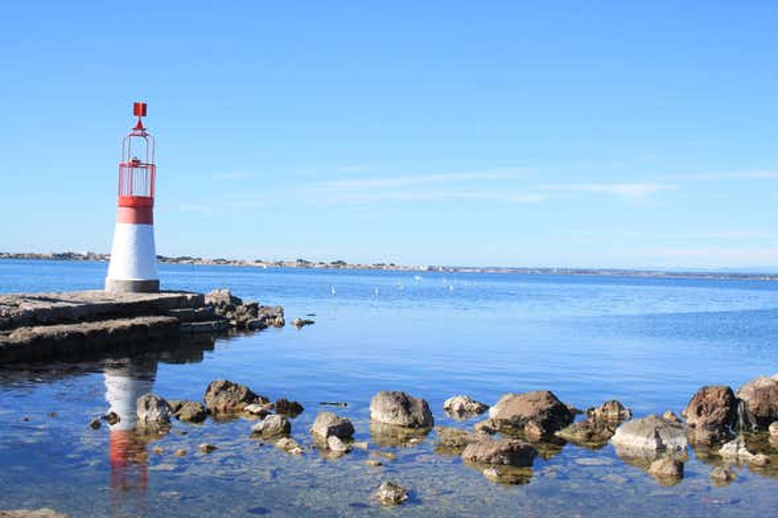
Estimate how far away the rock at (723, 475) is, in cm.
1244.9
